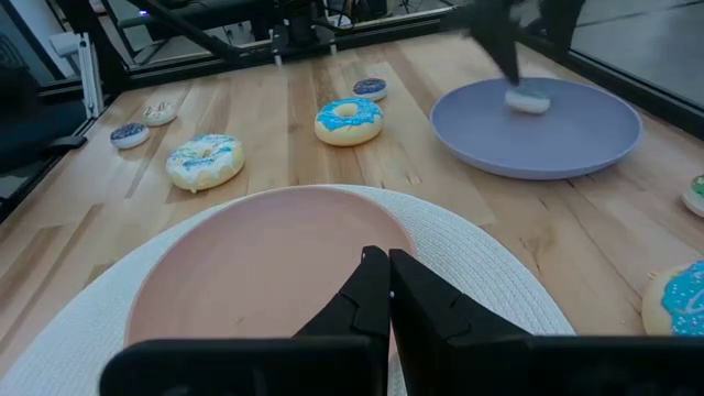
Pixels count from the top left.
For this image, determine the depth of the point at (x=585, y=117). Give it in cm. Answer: Roughly 38.4 cm.
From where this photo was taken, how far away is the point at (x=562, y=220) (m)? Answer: Roughly 0.294 m.
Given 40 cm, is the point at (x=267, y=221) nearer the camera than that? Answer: Yes.
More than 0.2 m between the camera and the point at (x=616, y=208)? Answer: Yes.
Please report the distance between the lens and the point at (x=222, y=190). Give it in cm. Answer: Roughly 38.8 cm.
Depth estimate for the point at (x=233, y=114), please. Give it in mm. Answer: Roughly 539 mm.
